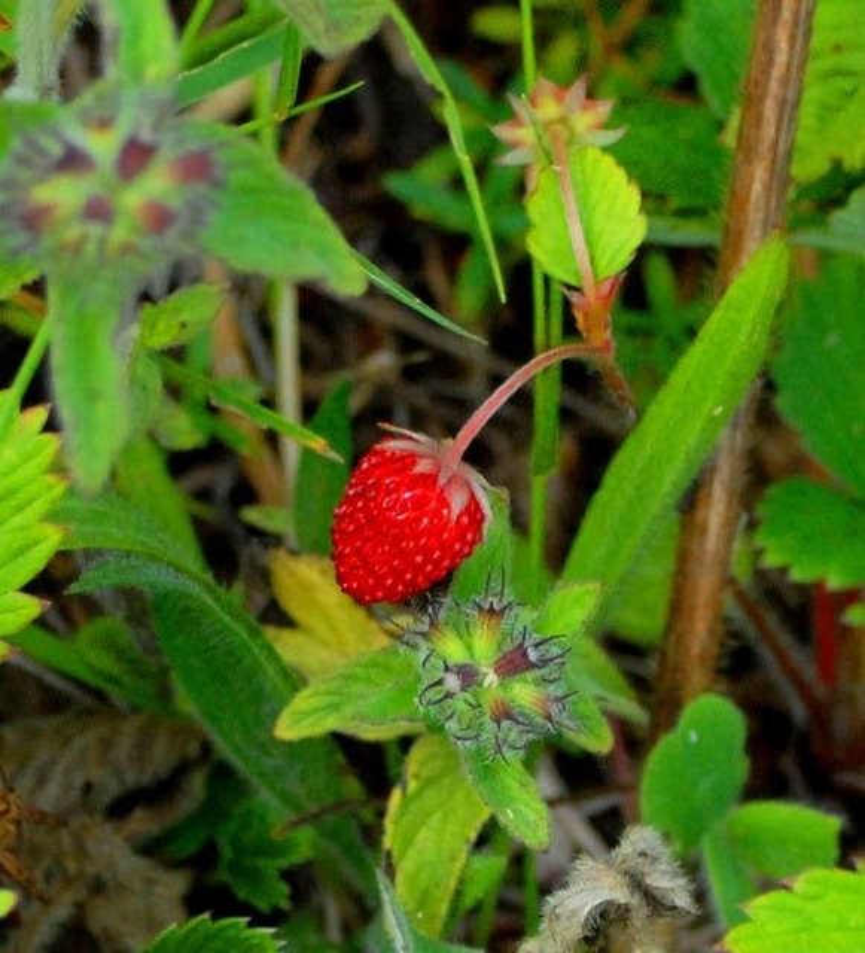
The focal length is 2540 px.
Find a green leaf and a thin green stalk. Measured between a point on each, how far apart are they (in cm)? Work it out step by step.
Green leaf: pixel (678, 429), depth ~ 20.9 cm
Thin green stalk: pixel (535, 438), depth ~ 21.6 cm
Difference across the image ~ 1.1 cm
Depth difference = 21.6 - 20.9 = 0.7 cm
Straight-line distance = sqrt(difference across the image**2 + depth difference**2) = sqrt(1.1**2 + 0.7**2) = 1.3 cm
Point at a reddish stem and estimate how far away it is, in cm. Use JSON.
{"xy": [572, 216], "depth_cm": 20.1}
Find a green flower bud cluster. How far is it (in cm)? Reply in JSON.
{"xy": [492, 676], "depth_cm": 19.3}
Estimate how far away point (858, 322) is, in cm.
24.7
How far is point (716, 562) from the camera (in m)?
0.23
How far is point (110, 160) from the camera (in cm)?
16.5
